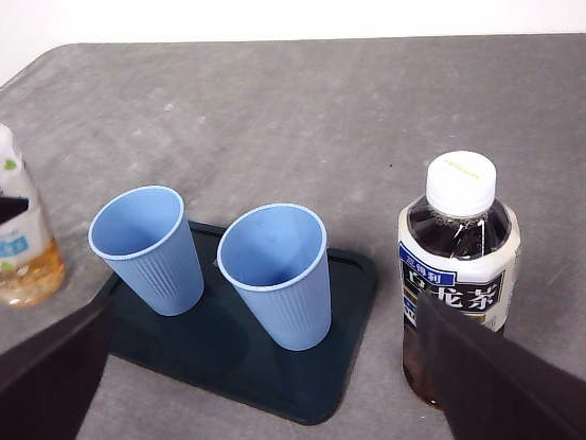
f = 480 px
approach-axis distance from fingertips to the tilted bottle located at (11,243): 279 mm.
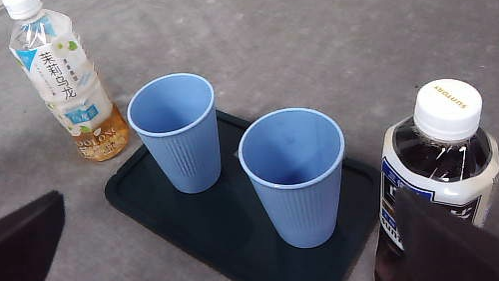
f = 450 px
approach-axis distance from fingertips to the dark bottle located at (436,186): 100 mm.
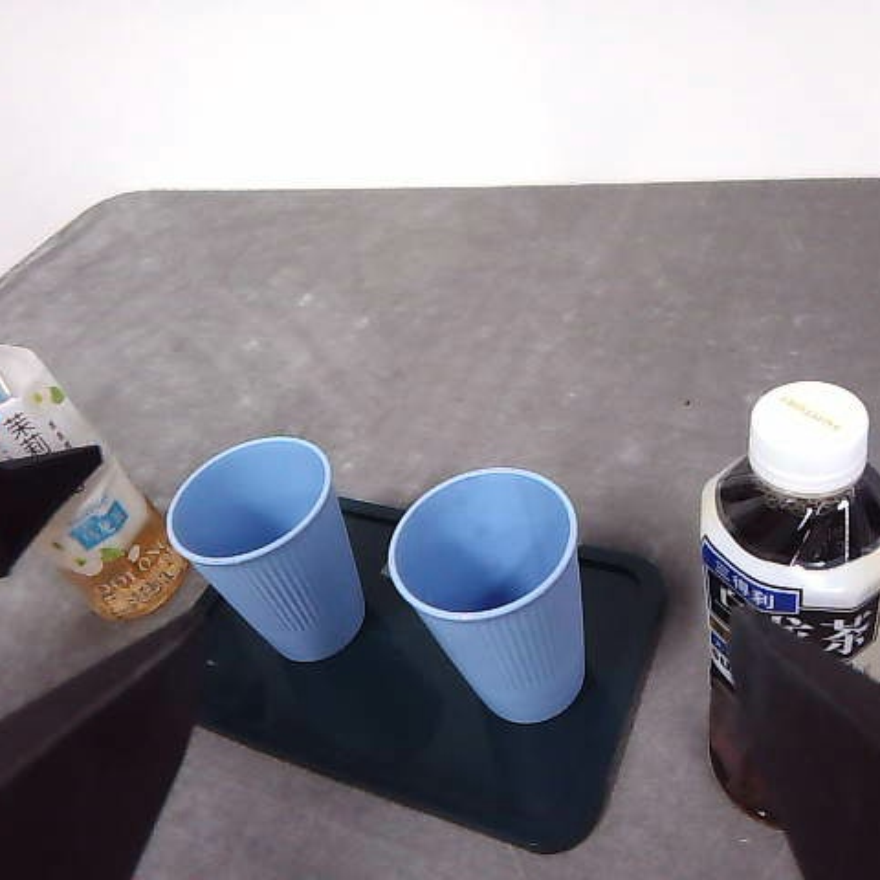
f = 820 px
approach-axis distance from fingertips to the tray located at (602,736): 205 mm.
